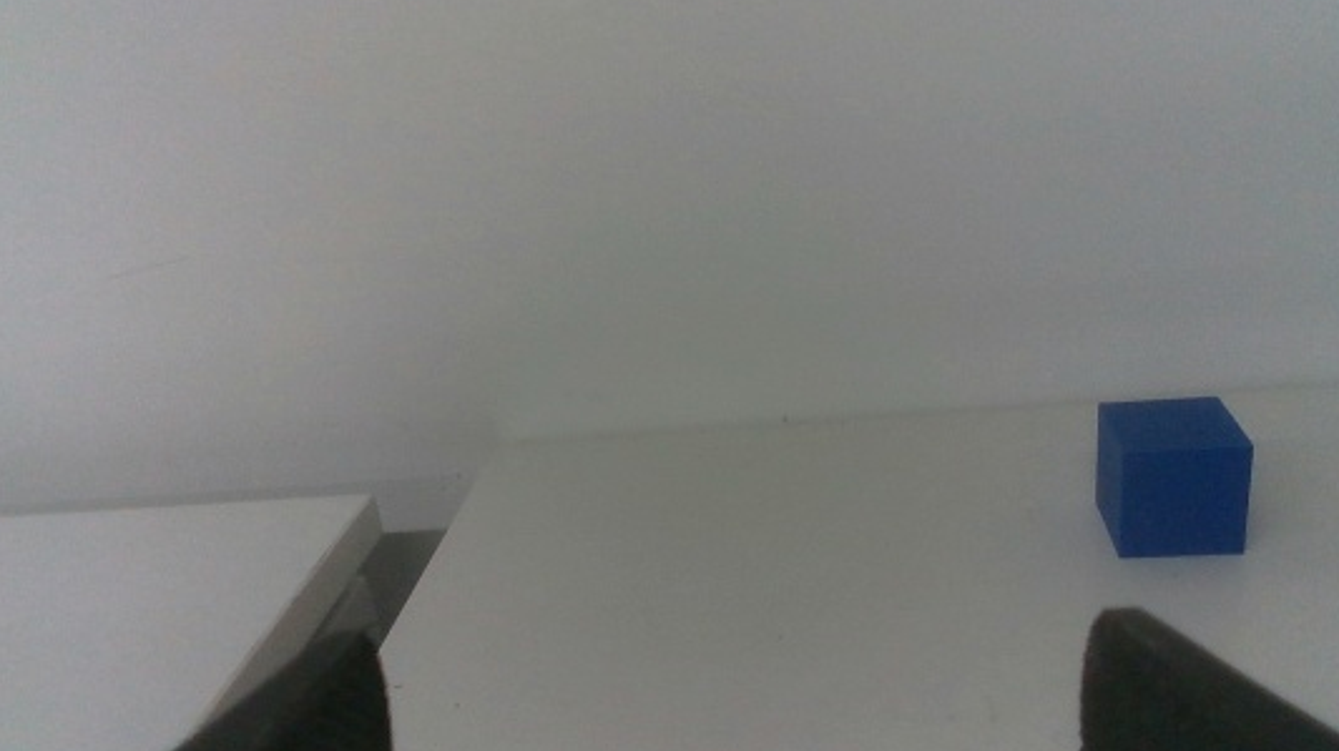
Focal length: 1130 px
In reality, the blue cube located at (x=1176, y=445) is 6.1 centimetres wide.
